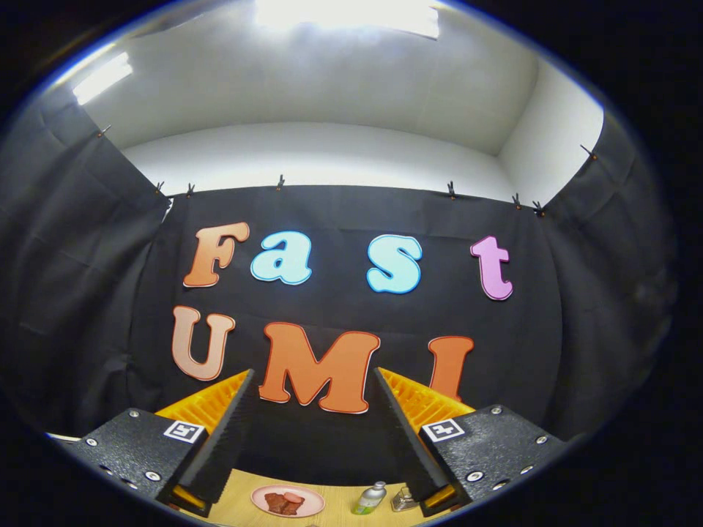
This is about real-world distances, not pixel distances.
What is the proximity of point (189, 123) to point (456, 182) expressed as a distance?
2662 mm

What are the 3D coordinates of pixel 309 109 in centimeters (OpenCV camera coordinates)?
(-31.4, -161.2, 172.7)

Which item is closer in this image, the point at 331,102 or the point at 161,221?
the point at 161,221

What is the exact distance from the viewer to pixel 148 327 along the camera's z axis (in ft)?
2.273

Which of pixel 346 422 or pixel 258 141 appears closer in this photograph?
pixel 346 422

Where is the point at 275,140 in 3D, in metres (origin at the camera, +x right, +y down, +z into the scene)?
(-0.610, -1.232, 1.754)

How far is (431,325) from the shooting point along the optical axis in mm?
685

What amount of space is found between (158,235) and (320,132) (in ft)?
5.550

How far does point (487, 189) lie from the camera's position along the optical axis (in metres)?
1.799

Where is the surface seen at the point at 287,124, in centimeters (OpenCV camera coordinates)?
(-54.9, -153.0, 187.1)

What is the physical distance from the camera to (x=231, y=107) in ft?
5.188

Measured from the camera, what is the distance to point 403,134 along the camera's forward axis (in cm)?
199.2

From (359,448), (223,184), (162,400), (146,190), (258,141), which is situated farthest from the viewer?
(258,141)

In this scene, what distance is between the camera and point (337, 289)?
2.464ft

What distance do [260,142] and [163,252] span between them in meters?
1.457

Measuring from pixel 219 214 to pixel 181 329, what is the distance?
616 mm

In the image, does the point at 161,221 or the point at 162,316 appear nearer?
the point at 162,316

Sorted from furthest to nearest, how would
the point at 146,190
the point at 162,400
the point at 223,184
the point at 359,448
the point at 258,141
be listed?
the point at 258,141 > the point at 223,184 > the point at 146,190 > the point at 162,400 > the point at 359,448

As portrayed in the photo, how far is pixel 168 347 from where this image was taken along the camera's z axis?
2.213 feet

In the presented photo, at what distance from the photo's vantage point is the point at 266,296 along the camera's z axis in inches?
29.57

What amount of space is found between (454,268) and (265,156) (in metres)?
1.682

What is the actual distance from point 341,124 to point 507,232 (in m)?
1.870

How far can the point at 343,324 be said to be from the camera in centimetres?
69.0
